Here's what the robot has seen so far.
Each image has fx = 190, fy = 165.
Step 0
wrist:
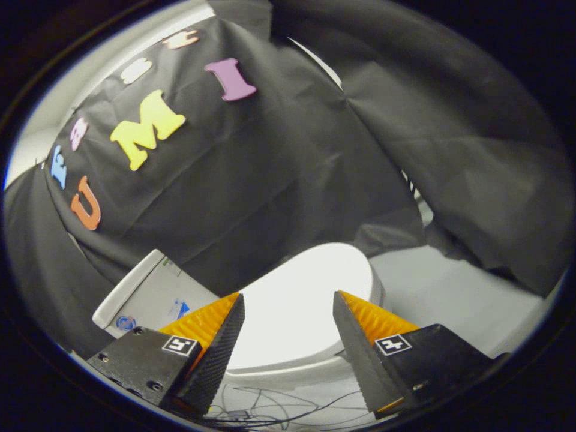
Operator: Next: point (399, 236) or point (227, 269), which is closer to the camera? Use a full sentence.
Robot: Of point (399, 236) and point (227, 269), the shallower in depth is point (399, 236).
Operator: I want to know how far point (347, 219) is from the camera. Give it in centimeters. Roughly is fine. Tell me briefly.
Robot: The range from the camera to point (347, 219) is 105 cm.
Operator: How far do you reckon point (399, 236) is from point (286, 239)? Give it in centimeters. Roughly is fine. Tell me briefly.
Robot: The distance of point (399, 236) from point (286, 239) is about 62 cm.
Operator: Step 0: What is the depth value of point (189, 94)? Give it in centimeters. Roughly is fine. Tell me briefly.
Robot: The camera is separated from point (189, 94) by 67 cm.
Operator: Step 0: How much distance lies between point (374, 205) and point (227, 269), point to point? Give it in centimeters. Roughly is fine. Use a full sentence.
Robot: A straight line from point (374, 205) to point (227, 269) would be 94 cm long.
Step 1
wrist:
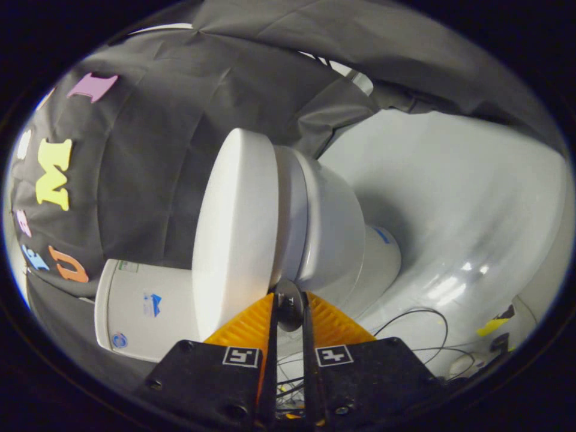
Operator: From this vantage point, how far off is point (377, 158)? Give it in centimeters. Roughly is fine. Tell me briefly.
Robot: Point (377, 158) is at a depth of 55 cm.
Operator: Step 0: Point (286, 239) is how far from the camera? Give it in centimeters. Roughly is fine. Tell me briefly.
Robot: Point (286, 239) lies at roughly 109 cm from the camera.
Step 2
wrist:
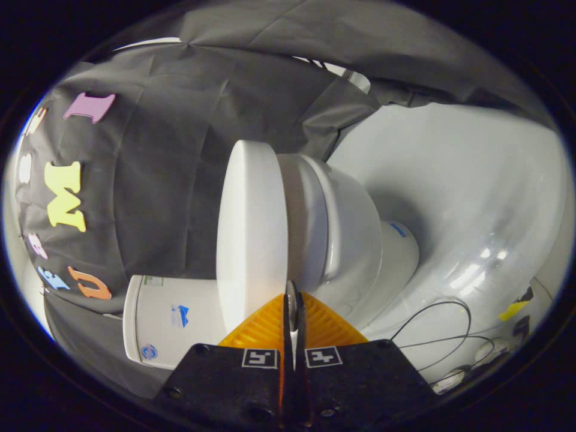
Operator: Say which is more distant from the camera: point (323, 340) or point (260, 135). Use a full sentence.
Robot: Out of point (323, 340) and point (260, 135), the one further from the camera is point (260, 135).
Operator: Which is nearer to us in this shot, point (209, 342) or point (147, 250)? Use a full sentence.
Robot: Out of point (209, 342) and point (147, 250), closest to the camera is point (209, 342).
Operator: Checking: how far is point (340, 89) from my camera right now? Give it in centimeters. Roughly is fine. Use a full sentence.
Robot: The estimated depth of point (340, 89) from the camera is 62 cm.
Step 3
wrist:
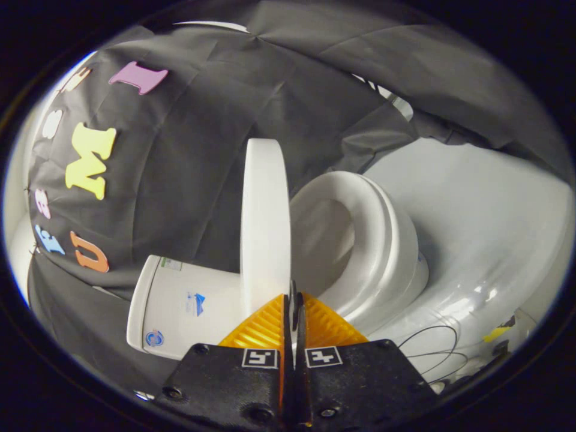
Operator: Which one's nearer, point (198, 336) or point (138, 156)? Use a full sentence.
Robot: Of point (198, 336) and point (138, 156), nearest the camera position is point (198, 336).
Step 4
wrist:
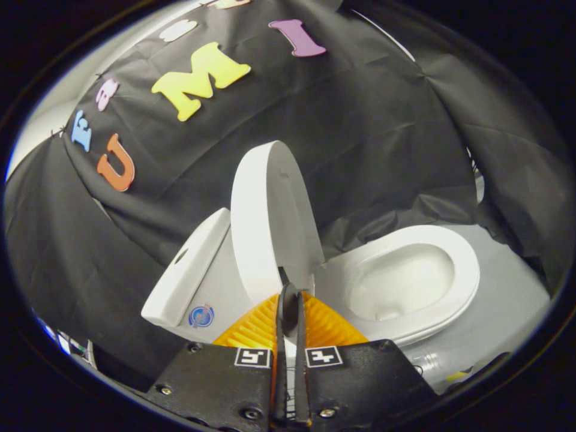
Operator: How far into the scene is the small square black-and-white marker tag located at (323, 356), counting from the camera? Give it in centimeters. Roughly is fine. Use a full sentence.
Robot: Relative to the camera, the small square black-and-white marker tag located at (323, 356) sits at a depth of 6 cm.
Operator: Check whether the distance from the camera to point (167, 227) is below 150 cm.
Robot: Yes.
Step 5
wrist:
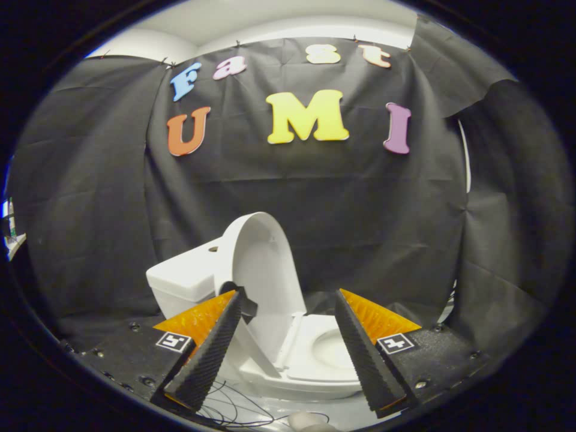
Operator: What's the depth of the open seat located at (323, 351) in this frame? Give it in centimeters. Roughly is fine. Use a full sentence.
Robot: The distance from the camera to the open seat located at (323, 351) is 44 cm.
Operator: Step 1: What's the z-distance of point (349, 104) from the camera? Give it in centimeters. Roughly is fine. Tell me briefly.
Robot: The distance between the lens and point (349, 104) is 64 cm.
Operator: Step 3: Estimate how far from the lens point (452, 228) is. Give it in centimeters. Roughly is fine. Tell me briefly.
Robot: The depth at point (452, 228) is 38 cm.
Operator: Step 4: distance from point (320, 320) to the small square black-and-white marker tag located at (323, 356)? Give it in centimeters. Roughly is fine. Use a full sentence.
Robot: In the real scene, point (320, 320) and the small square black-and-white marker tag located at (323, 356) are separated by 4 cm, point to point.
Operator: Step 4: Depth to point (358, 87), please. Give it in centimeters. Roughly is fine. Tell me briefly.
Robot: The depth of point (358, 87) is 65 cm.
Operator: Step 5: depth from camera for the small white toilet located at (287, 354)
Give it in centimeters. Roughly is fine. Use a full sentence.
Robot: In camera coordinates, the small white toilet located at (287, 354) has a depth of 37 cm.
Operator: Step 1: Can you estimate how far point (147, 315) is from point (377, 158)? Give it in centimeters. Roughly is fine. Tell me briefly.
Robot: Point (377, 158) and point (147, 315) are 86 cm apart.
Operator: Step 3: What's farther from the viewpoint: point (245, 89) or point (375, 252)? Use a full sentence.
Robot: Between point (245, 89) and point (375, 252), the more distant from the lens is point (245, 89).
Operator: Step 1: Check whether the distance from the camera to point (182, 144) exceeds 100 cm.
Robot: No.
